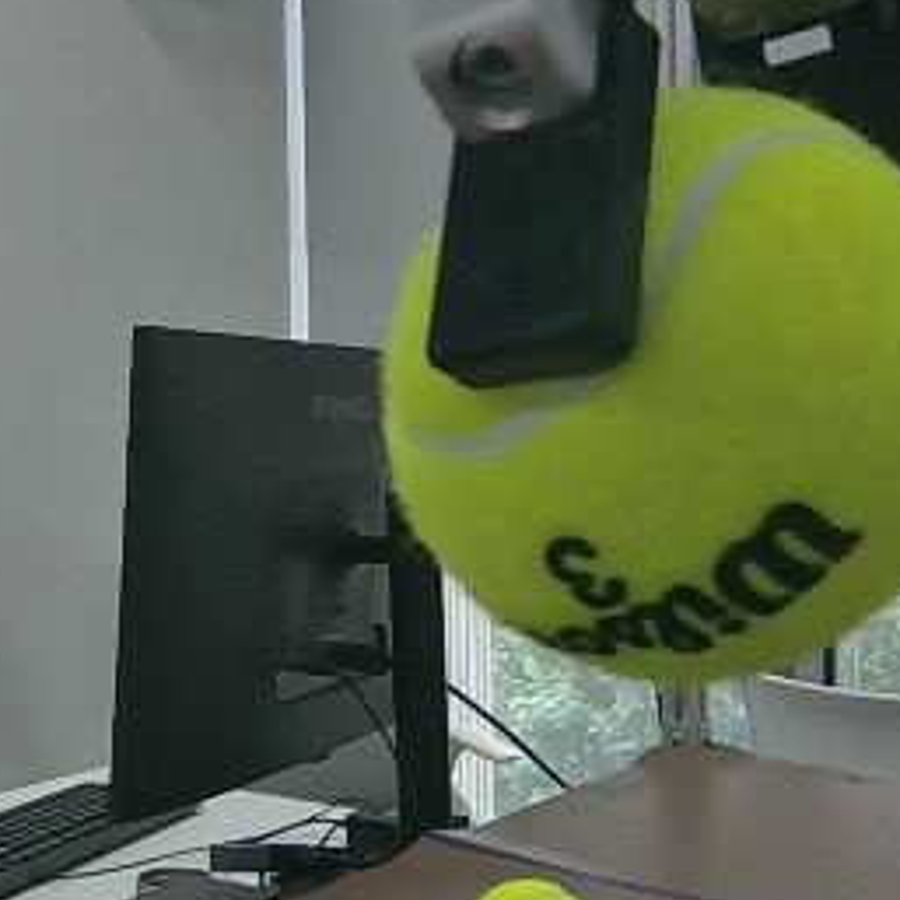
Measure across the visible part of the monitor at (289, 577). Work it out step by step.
Real size ≈ 31.6 cm
Opposite edges: (281, 768), (300, 341)
Size in pixels = √((300 − 281)² + (768 − 341)²) = 427 px
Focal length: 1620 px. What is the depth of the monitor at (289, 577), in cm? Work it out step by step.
Depth = focal length × real size / size in pixels = 1620 × 31.6 / 427 = 119.9 cm
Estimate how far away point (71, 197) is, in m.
2.549
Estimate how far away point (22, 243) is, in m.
2.465
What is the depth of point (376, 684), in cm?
131.3
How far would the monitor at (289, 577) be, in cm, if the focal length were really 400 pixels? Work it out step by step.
Depth = focal length × real size / size in pixels = 400 × 31.6 / 427 = 29.6 cm
